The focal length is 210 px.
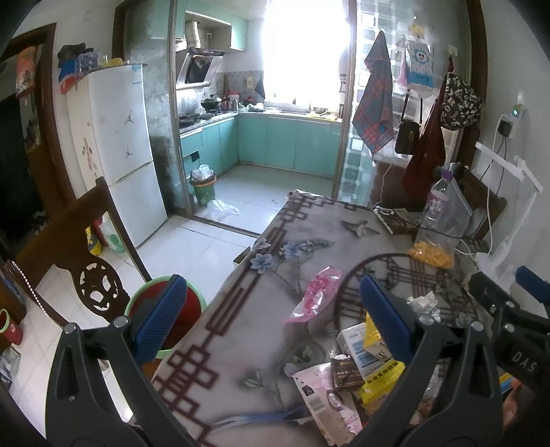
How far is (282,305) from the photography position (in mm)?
409

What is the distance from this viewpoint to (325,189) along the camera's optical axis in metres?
2.42

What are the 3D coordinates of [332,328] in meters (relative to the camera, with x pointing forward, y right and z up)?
(0.361, 0.114, -0.222)

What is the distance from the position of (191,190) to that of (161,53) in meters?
1.33

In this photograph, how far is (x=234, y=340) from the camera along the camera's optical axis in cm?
33.9

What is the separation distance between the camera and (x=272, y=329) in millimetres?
363

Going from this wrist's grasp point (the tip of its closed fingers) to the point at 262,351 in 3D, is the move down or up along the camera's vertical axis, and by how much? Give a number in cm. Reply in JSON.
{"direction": "down", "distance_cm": 21.0}

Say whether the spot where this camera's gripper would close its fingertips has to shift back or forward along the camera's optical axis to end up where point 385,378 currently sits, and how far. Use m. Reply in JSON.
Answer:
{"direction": "forward", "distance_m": 0.085}

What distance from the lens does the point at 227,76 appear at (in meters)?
2.80

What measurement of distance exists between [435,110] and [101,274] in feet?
4.86

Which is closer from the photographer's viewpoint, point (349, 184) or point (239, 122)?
point (349, 184)

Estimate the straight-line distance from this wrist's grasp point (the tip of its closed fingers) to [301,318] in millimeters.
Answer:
273

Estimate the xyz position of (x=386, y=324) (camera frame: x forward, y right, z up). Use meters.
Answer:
(0.077, 0.051, -0.049)

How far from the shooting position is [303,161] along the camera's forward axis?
8.812 ft

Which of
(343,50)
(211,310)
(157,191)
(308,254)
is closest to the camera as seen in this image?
(211,310)

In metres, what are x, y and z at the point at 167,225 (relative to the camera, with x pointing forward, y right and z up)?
(1.792, -0.989, -0.091)

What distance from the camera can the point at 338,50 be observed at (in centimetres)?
207.2

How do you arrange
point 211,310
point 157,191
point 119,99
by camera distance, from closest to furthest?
point 211,310, point 119,99, point 157,191

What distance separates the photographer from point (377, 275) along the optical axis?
0.47 metres

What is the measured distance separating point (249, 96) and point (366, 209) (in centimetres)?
290.8

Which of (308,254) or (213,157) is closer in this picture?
(308,254)

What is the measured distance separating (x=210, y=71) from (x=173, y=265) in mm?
2441

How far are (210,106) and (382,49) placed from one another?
7.381ft

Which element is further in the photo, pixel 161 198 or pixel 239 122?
pixel 239 122

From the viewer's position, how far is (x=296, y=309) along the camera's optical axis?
0.38 metres

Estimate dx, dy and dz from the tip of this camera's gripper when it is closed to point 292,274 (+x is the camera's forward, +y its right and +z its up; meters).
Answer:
(0.348, 0.042, -0.103)

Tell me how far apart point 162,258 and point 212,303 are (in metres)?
1.29
